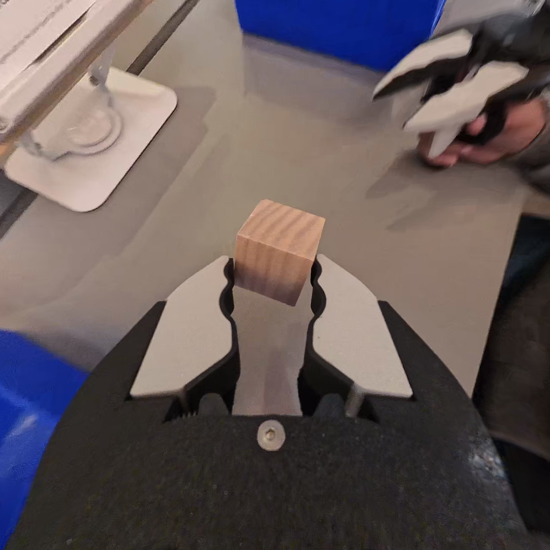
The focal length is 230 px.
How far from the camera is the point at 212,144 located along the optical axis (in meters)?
0.33

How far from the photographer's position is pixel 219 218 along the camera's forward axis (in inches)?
11.65

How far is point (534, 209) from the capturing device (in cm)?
38.4

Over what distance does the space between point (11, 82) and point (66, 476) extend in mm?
290

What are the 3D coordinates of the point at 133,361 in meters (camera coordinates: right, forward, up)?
(-0.042, 0.068, -0.026)

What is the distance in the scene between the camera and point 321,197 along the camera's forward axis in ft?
0.98

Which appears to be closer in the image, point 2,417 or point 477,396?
point 2,417

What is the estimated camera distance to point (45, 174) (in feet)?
1.04

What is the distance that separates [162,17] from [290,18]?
23.8 centimetres

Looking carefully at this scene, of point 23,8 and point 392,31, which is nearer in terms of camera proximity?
point 23,8

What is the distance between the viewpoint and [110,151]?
32.5 cm

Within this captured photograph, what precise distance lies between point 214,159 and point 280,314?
0.23 m

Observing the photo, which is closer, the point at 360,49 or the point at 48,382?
the point at 48,382

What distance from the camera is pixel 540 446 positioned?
268 mm

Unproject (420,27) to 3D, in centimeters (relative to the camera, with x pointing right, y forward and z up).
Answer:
(17.7, 28.1, 30.1)

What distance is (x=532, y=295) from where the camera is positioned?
31.3cm

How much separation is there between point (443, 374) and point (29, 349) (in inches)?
13.73

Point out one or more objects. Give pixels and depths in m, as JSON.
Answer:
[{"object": "grey tabletop", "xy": [267, 149], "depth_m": 0.320}]
